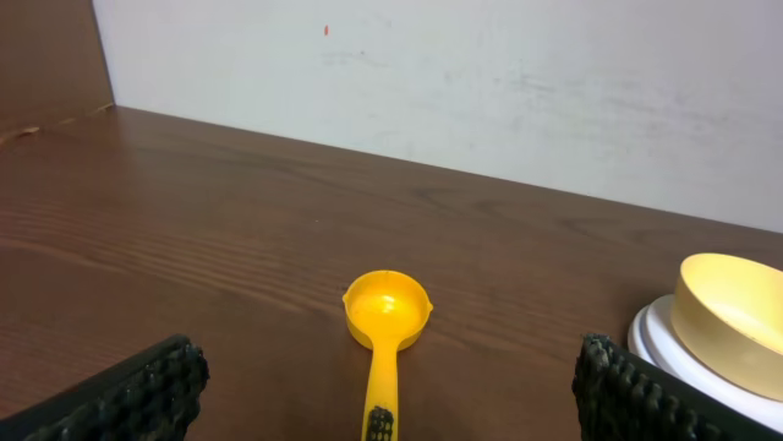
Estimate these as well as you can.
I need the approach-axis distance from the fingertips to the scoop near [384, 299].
Looks like 19.0 centimeters.
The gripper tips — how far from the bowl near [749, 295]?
37.4 centimeters from the fingertips.
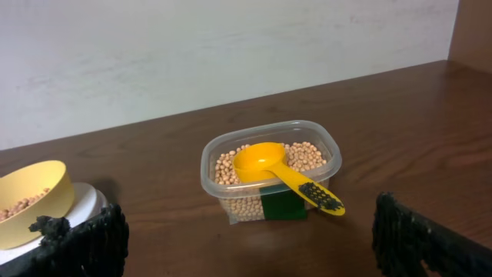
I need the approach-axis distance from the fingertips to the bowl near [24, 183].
Looks like 21.0 centimeters.
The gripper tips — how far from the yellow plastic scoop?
22.5 centimeters from the fingertips.
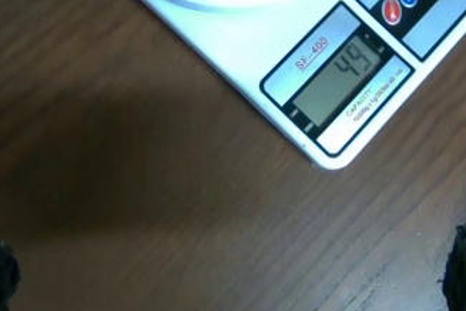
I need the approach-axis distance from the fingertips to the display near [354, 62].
Looks like 16.0 centimeters.
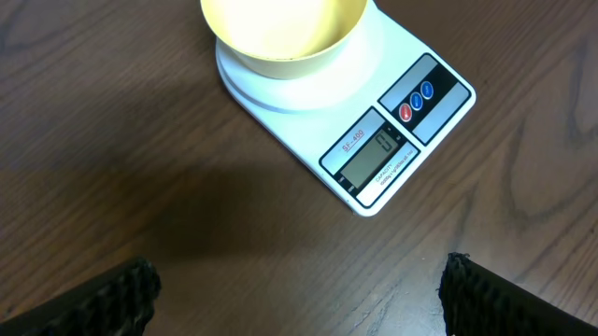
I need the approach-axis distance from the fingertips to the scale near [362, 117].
Looks like 17.3 centimeters.
